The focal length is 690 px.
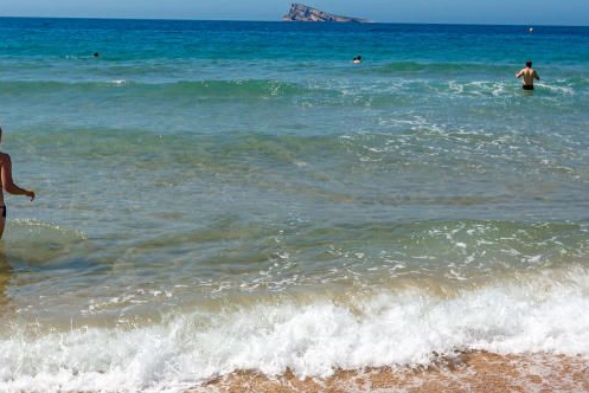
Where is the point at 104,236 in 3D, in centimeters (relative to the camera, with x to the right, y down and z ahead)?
(-207, 42, 777)

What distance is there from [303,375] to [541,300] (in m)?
2.33

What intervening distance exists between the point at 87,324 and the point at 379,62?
35.9m

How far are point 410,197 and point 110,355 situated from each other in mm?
5391

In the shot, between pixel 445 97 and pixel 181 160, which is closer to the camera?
pixel 181 160

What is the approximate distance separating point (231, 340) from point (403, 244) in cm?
283

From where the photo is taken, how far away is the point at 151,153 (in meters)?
12.2

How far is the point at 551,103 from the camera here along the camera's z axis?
20.4 m

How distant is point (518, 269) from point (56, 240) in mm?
4848

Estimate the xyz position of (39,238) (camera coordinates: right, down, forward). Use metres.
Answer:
(-2.75, 0.44, 7.70)

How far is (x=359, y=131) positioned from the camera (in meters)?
14.5

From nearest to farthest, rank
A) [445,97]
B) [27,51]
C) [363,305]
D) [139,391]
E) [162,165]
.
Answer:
1. [139,391]
2. [363,305]
3. [162,165]
4. [445,97]
5. [27,51]

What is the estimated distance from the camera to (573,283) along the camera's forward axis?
6.25m

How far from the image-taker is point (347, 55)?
46.5m

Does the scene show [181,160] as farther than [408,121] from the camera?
No

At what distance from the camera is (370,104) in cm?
1984

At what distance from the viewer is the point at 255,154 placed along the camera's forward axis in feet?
40.0

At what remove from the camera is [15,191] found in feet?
23.3

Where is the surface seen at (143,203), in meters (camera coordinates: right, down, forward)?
(-1.94, 0.07, 9.09)

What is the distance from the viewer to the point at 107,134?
13912 mm

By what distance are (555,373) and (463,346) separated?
0.69 metres

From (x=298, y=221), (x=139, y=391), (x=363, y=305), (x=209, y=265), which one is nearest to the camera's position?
(x=139, y=391)

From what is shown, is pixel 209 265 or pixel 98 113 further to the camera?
pixel 98 113
